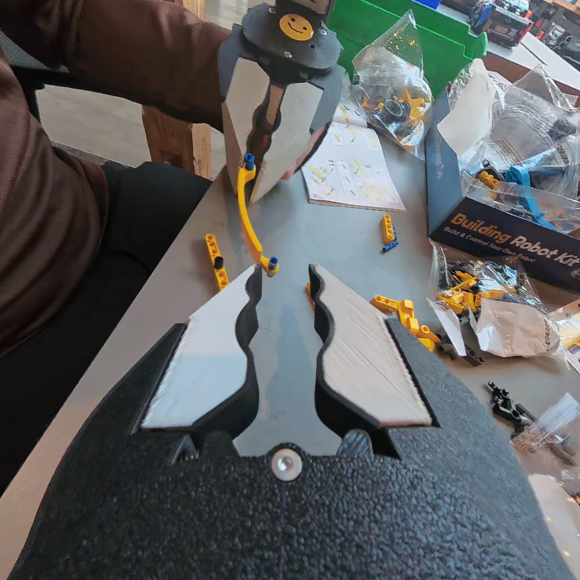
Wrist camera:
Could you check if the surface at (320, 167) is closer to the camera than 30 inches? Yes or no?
Yes.
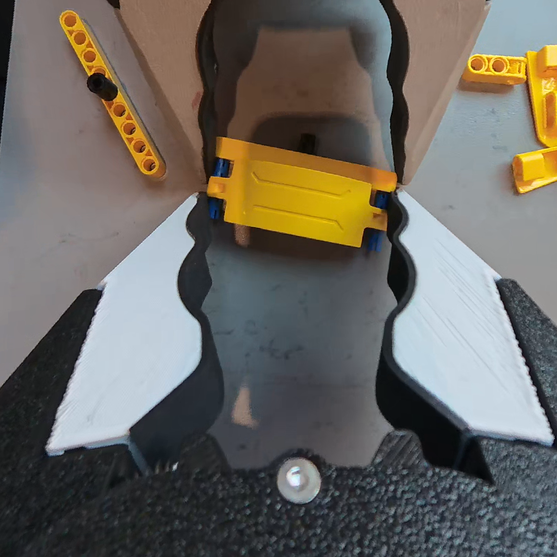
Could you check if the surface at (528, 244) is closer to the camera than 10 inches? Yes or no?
Yes.
